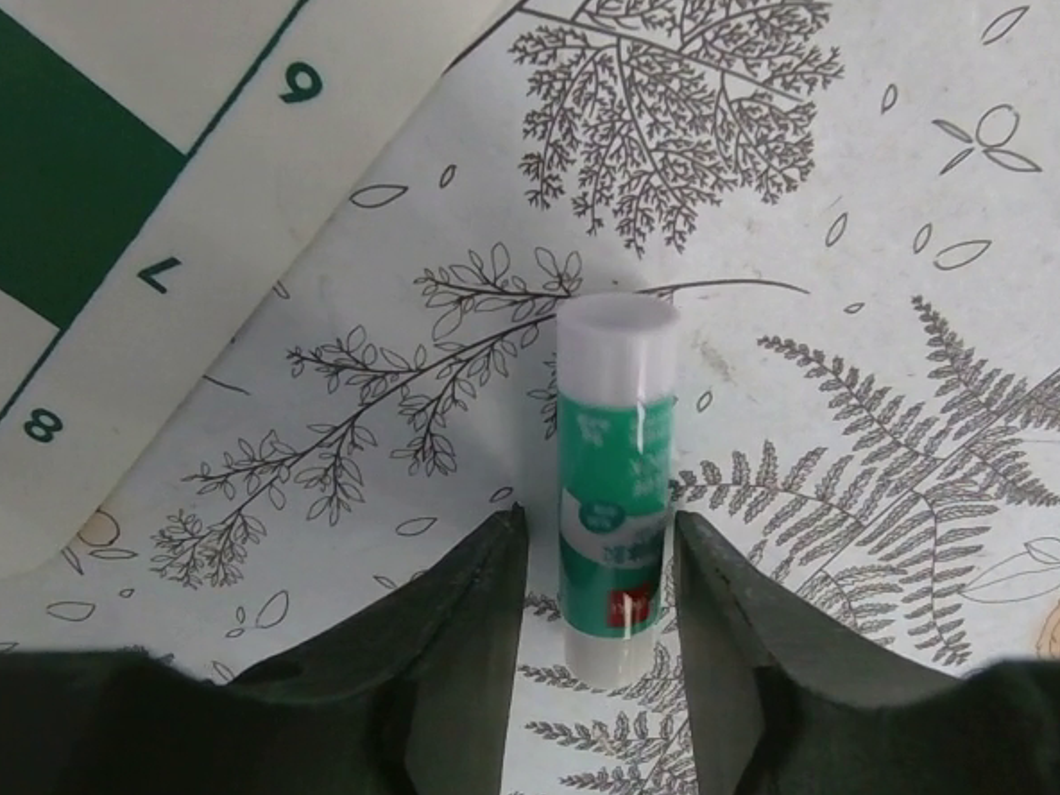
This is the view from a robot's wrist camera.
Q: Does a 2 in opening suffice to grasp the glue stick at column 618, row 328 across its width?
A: yep
